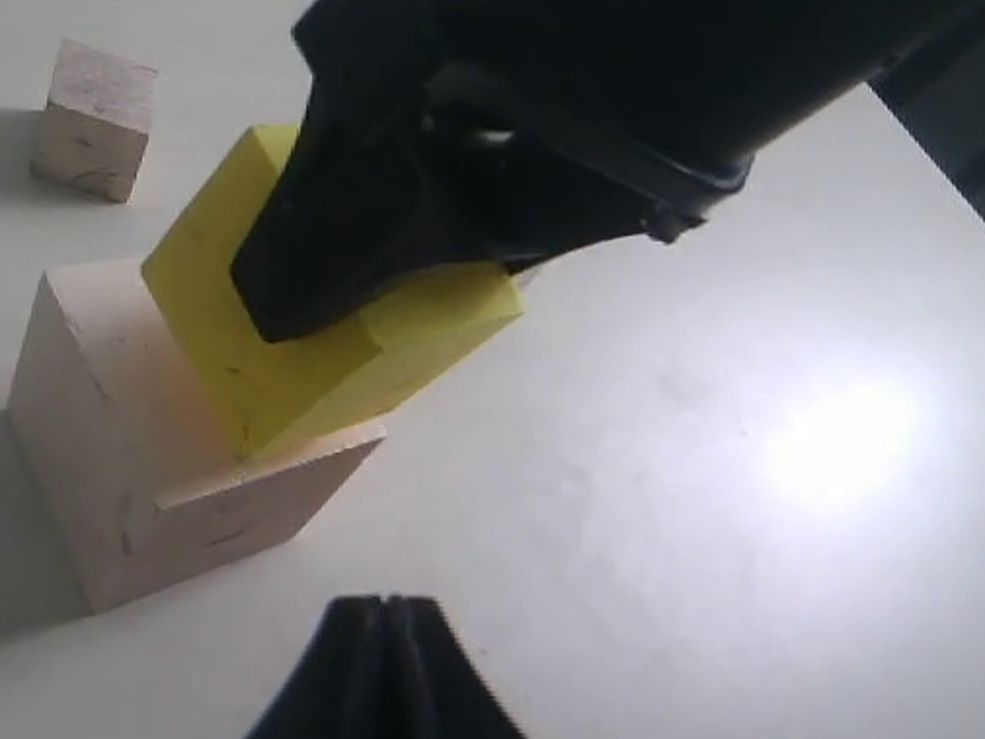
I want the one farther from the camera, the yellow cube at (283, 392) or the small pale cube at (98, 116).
the small pale cube

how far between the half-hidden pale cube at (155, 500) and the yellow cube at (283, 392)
approx. 5.0 cm

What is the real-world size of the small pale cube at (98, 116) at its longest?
approx. 5.3 cm

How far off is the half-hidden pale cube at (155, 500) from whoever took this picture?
approx. 24.9 cm

